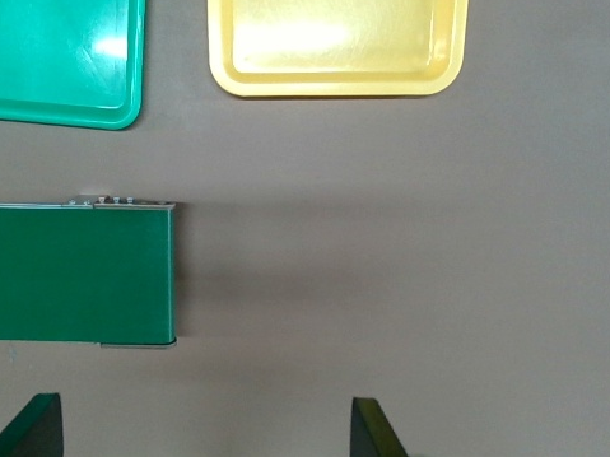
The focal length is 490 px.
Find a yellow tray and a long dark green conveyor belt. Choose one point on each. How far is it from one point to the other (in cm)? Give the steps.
Yellow tray: at (335, 5), depth ~ 52.2 cm
Long dark green conveyor belt: at (0, 273), depth ~ 51.9 cm
Offset across the image ~ 45.5 cm
Depth offset = 52.2 - 51.9 = 0.3 cm
Total distance = sqrt(offset across the image**2 + depth offset**2) = sqrt(45.5**2 + 0.3**2) = 45.5 cm
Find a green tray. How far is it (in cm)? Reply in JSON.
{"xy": [24, 18], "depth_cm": 52.6}
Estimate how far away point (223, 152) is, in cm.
55.9
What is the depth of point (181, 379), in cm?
62.4
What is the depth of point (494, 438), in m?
0.643
